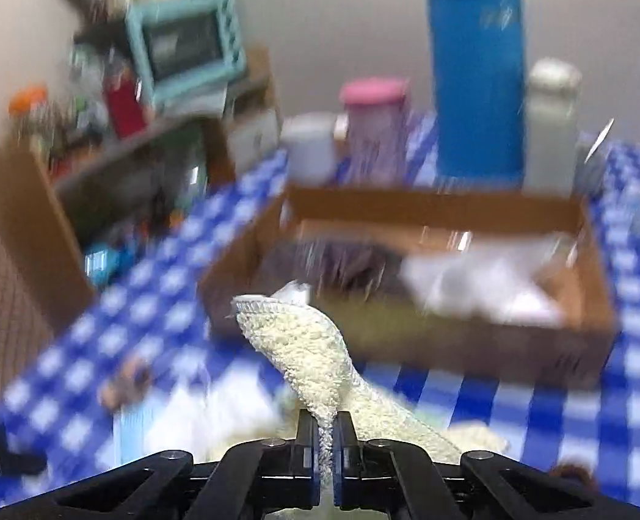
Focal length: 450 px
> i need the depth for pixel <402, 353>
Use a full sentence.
From the viewpoint of this photo, pixel <402, 353> is 34.1 cm away.
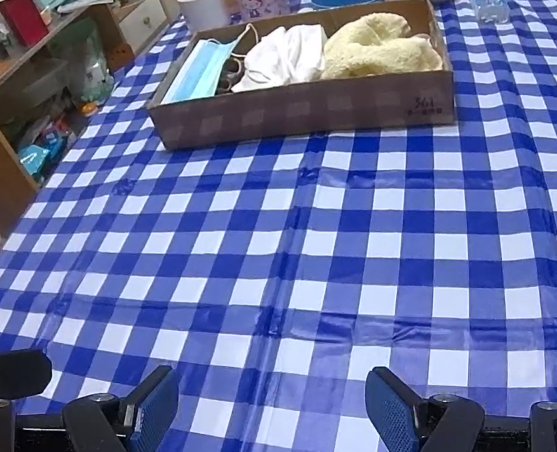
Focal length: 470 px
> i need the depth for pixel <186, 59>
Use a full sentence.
From the viewpoint of this photo, pixel <186, 59> is 61.7 cm away.
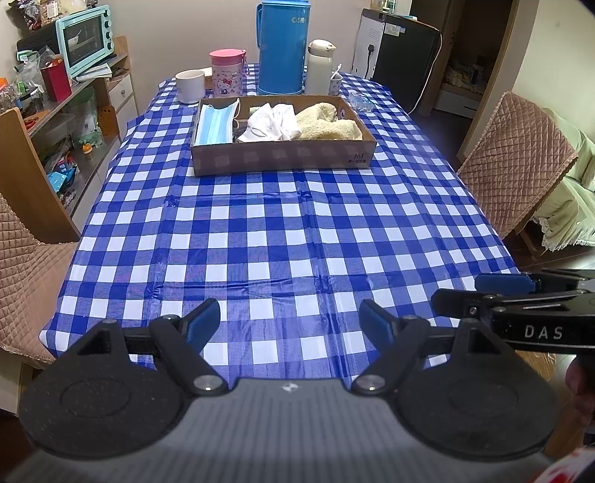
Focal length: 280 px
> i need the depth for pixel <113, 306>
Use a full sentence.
From the viewpoint of this photo, pixel <113, 306> is 30.0 cm away.
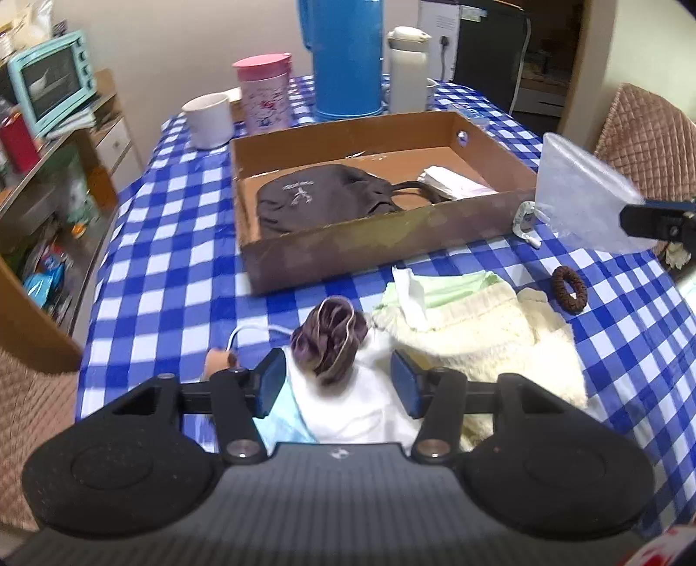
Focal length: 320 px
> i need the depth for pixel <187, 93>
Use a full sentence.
From the viewpoint of this photo, pixel <187, 93> is 101.9 cm away.
